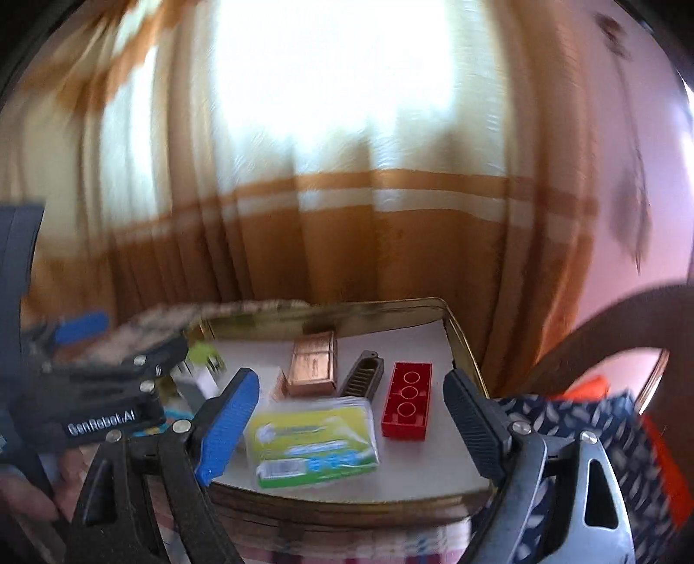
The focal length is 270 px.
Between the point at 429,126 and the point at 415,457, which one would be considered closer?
the point at 415,457

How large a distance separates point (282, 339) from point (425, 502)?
0.239m

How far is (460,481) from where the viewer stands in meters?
0.135

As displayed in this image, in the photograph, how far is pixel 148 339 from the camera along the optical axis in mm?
345

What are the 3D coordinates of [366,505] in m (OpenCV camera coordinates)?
(0.008, 0.098, 0.098)

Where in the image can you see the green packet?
(312, 443)

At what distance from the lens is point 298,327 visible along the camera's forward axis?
0.295m

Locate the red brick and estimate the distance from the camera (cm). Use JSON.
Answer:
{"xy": [407, 401], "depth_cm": 18.3}

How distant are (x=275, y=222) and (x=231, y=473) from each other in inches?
18.56

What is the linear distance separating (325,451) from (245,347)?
0.197m

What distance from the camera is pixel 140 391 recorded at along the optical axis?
0.093 metres

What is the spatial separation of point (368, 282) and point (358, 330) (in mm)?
244

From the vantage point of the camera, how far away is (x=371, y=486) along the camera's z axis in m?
0.146

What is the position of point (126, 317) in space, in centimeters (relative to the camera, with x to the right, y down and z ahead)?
(-111.8, 9.0, 98.2)

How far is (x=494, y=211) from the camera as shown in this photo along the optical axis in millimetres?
329

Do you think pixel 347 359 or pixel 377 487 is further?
pixel 347 359

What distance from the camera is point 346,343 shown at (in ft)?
0.925

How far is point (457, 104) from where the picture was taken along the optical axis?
33.4 cm
